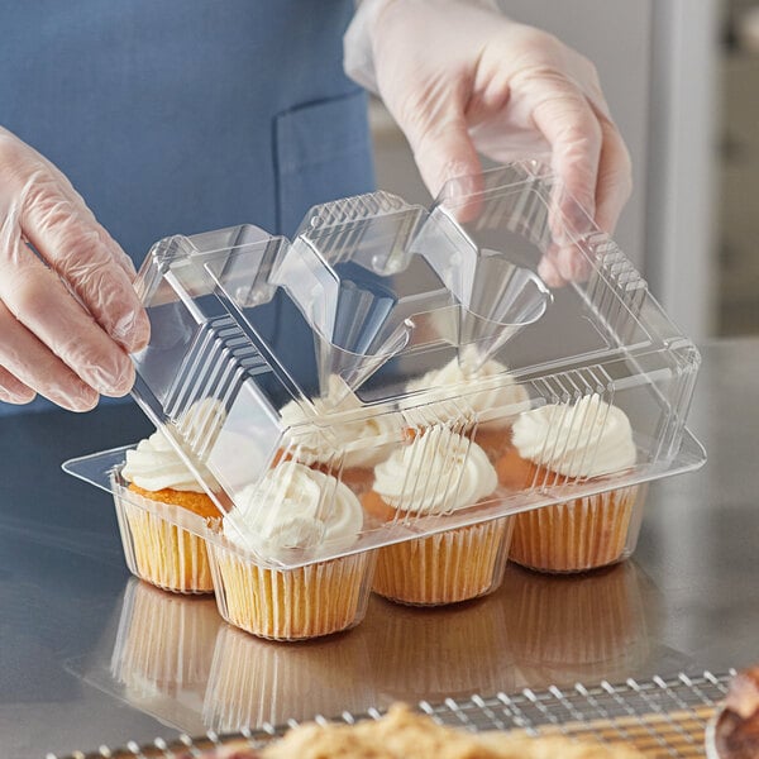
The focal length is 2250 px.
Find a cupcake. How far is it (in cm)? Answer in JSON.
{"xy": [439, 495], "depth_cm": 94.7}
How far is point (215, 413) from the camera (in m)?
0.945
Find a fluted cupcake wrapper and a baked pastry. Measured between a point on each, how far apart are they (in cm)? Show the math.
Fluted cupcake wrapper: pixel (292, 595), depth: about 94.1 cm
Baked pastry: pixel (283, 531), depth: about 91.4 cm
Gap across the image: about 2.8 cm
Depth gap = 94.1 - 91.4 = 2.7 cm
Straight-line distance = sqrt(gap across the image^2 + depth gap^2) = sqrt(2.8^2 + 2.7^2) = 3.9 cm
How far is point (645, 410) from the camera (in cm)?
99.8
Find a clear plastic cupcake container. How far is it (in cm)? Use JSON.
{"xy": [410, 364], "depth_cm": 96.3}
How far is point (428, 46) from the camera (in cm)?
121.8
